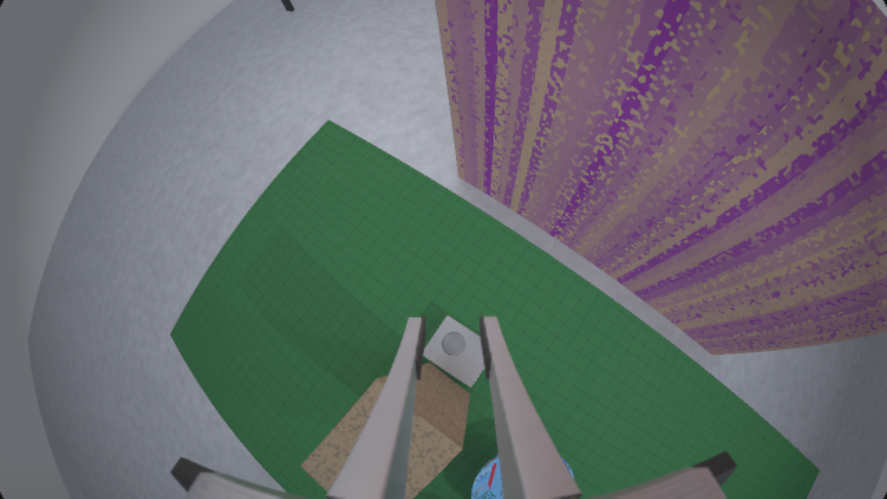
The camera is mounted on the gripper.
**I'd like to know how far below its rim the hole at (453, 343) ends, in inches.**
0.9 in

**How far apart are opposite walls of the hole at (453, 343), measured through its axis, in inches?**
1.1 in

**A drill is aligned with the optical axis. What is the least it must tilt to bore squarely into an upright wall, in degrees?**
71 deg

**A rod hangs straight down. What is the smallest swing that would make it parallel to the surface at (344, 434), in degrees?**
90 deg

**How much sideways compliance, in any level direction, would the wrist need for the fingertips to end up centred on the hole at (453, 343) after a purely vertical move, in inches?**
0.7 in

